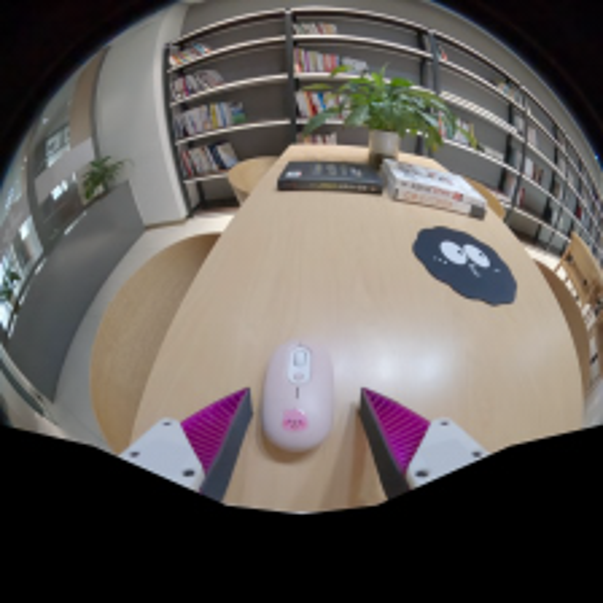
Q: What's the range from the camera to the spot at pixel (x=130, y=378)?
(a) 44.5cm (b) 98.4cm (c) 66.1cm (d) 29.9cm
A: d
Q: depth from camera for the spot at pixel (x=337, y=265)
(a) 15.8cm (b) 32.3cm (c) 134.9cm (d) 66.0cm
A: b
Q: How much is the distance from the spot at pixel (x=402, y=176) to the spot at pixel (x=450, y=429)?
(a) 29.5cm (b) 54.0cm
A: b
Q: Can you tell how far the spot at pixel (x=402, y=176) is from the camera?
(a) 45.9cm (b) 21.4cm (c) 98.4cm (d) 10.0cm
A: a
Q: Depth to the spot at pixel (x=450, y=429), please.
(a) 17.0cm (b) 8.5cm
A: b
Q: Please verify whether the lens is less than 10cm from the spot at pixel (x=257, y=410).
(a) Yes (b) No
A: b
